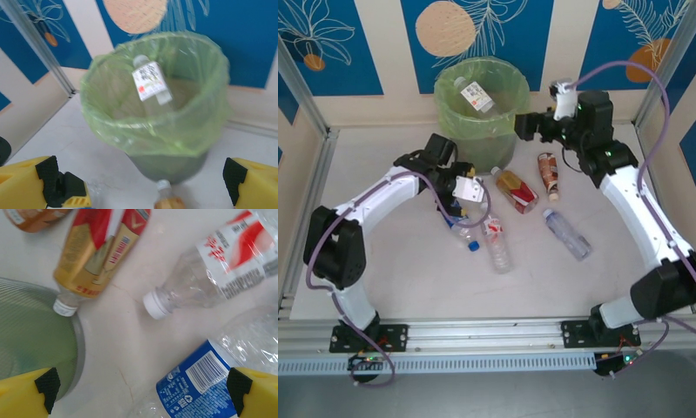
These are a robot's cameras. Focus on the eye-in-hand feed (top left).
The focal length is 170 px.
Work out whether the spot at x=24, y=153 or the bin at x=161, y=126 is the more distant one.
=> the spot at x=24, y=153
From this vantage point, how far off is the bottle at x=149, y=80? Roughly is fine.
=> roughly 355 millimeters
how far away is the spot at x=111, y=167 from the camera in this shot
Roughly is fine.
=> roughly 505 millimeters
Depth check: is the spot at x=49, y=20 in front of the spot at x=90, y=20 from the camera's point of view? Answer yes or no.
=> no
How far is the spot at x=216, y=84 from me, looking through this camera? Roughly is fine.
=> roughly 240 millimeters
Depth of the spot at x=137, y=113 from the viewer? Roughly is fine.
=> roughly 489 millimeters
